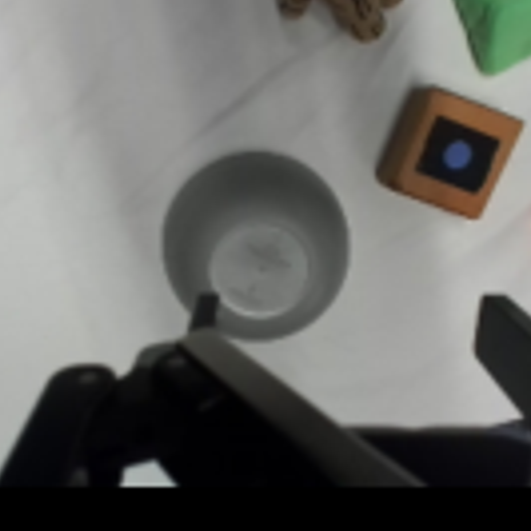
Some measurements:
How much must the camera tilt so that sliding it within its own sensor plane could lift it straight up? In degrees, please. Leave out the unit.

71

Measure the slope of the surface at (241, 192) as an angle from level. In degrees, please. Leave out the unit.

38

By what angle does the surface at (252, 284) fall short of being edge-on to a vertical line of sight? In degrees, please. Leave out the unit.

88

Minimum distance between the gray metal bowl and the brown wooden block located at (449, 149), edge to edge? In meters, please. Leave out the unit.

0.04

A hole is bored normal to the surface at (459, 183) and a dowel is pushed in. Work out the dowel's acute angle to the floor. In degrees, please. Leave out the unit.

89

